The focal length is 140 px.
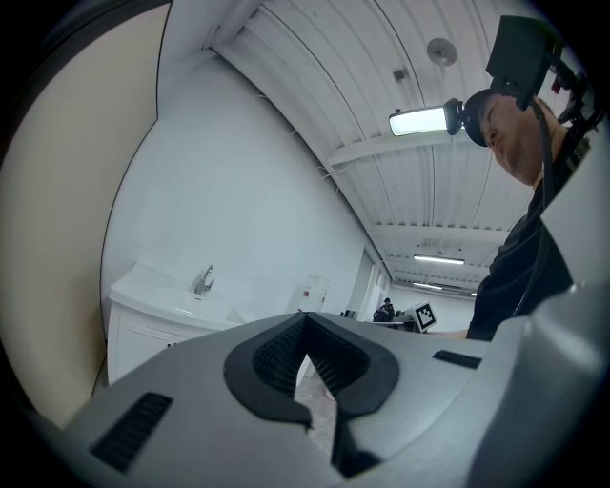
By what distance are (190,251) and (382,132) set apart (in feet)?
7.38

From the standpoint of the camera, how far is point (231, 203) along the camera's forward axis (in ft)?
3.83

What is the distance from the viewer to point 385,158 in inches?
62.13

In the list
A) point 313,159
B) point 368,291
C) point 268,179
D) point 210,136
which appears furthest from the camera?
point 368,291

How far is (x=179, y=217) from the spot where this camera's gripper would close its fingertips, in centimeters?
125.0

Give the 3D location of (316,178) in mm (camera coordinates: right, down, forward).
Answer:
(165, -937, 1962)

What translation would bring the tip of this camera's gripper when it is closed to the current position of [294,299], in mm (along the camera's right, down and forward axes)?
(-156, 679, 1683)

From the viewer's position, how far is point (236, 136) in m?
1.11

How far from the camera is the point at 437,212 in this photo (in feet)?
6.24

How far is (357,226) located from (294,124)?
2.31 metres

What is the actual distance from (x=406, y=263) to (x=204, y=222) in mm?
5296

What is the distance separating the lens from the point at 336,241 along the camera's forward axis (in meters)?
2.44

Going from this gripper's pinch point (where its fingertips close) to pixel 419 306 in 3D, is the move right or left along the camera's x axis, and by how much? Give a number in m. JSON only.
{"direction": "right", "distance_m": 0.292}

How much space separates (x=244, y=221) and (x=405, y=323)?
1346mm

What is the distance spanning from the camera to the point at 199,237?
100.0cm

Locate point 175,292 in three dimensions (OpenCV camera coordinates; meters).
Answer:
(-0.883, 0.332, 0.756)

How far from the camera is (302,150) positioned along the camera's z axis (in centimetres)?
172.3

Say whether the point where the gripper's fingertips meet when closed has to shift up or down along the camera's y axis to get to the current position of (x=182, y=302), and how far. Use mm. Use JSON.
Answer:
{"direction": "down", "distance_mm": 305}

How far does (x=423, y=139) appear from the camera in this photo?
0.97 m

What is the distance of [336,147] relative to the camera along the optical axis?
172.1 centimetres

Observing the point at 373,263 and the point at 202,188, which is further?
the point at 373,263

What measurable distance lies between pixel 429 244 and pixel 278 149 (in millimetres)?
3707

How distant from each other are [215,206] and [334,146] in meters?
1.66

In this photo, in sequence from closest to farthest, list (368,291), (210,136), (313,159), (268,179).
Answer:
(210,136)
(268,179)
(313,159)
(368,291)

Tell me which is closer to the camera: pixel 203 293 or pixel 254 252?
pixel 203 293

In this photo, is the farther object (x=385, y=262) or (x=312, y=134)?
(x=385, y=262)

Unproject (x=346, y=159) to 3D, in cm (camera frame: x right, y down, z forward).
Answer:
(52.3, -107.4, 164.7)
